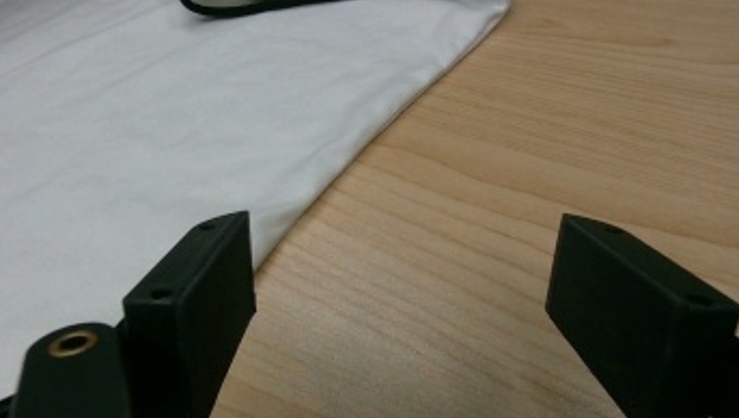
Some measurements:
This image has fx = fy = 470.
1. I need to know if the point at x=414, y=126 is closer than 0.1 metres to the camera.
Nope.
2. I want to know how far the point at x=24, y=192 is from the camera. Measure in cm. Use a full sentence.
The point at x=24, y=192 appears at a camera distance of 17.0 centimetres.
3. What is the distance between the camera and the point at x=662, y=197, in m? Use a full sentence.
The range from the camera to the point at x=662, y=197 is 0.151 metres.
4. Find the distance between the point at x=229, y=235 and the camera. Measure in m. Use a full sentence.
The range from the camera to the point at x=229, y=235 is 0.086 metres.
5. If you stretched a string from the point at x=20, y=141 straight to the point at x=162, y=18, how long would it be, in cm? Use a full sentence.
The direct distance between the point at x=20, y=141 and the point at x=162, y=18 works out to 10.5 centimetres.
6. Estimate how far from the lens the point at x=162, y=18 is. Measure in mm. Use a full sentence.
From the lens, the point at x=162, y=18 is about 256 millimetres away.
